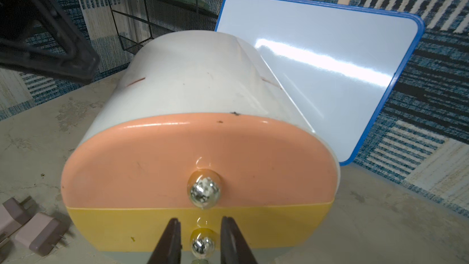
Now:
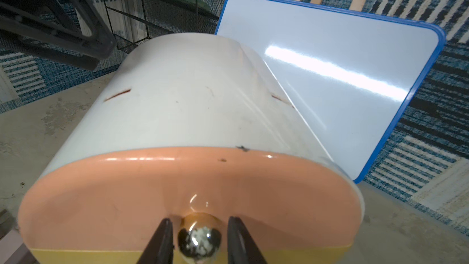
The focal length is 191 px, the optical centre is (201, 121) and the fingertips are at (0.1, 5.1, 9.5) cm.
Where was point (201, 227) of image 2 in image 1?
[205, 177]
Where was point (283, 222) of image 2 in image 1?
[271, 178]
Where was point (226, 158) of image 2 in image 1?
[222, 120]
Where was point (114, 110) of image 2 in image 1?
[133, 93]
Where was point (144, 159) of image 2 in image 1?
[160, 127]
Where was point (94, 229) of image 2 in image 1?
[121, 187]
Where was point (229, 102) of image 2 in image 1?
[226, 82]
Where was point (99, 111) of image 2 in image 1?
[122, 94]
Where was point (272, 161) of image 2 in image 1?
[258, 123]
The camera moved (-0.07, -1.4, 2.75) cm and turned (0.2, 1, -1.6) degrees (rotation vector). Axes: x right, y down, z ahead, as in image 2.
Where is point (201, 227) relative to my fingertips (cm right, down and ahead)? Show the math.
In image 1: (205, 177)
Lens distortion: small
With the camera's turn undone = (205, 177) rotated by (-0.2, -1, 1.6) degrees = (200, 178)
Parallax in y = 178 - 227 = -49 px
Pixels from centre = 178 - 121 = 57 px
Depth = (focal length * move down - pixels from centre * move ahead) / parallax = (191 * (-1.4) - 57 * 2.75) / (-49) = (-267.4 - 156.75) / (-49) = -424.15 / (-49) = 8.7 cm
Right of the camera ~ 0.0 cm
Down from the camera ~ 4.5 cm
Offset = (right, down, depth) - fingertips = (0.0, 4.5, 8.7) - (0.1, 5.1, 9.5) = (-0.1, -0.6, -0.8) cm
If I closed now, would that point be between the fingertips? yes
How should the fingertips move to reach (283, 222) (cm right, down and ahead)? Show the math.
In image 1: (271, 178)
Lens distortion: small
With the camera's turn undone = (271, 178) rotated by (-0.2, -1, 1.6) degrees = (266, 180)
Parallax in y = 180 - 222 = -42 px
Pixels from centre = 180 - 121 = 59 px
Depth = (focal length * move down - pixels from centre * move ahead) / parallax = (191 * (-1.4) - 59 * 2.75) / (-42) = (-267.4 - 162.25) / (-42) = -429.65 / (-42) = 10.2 cm
Right of the camera ~ 4.4 cm
Down from the camera ~ 5.0 cm
Offset = (right, down, depth) - fingertips = (4.4, 5.0, 10.2) - (0.1, 5.1, 9.5) = (4.3, -0.1, 0.7) cm
If I closed now, would that point be between the fingertips? maybe
